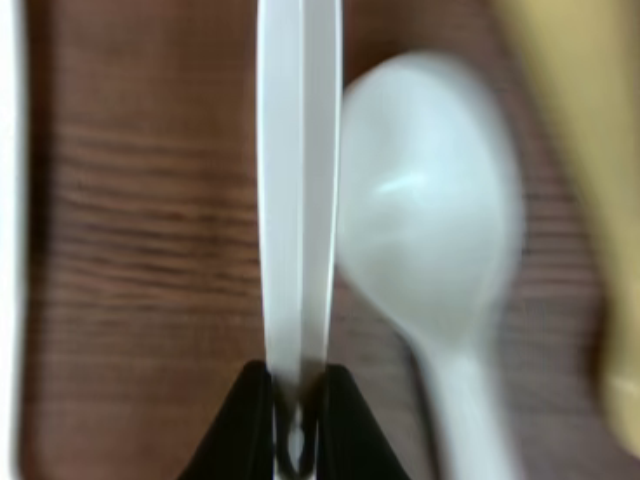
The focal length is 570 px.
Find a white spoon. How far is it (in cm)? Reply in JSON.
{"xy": [428, 190], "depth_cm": 10.5}
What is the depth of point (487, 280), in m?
0.11
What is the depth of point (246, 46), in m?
0.09
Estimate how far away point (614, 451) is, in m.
0.14
